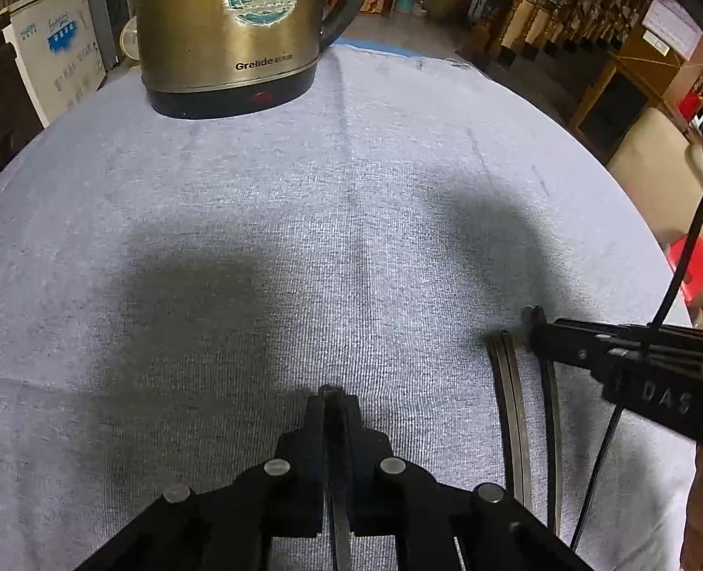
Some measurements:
1. how far away is the grey cloth at 276,227 from the spot at 355,212
approx. 45 millimeters
2. is the camera less than 40 millimeters away from the thin metal chopstick at 343,548
no
3. The spot at 185,270 is how far from the camera?
approx. 142 millimeters
4. The thin metal chopstick at 343,548 and the spot at 317,442: distance?
approx. 60 millimeters
5. From the camera's point of view, which is nearer: the grey cloth at 276,227 or the spot at 317,442?
the spot at 317,442
6. How far does the camera sit from the spot at 532,159?
approx. 261 millimeters
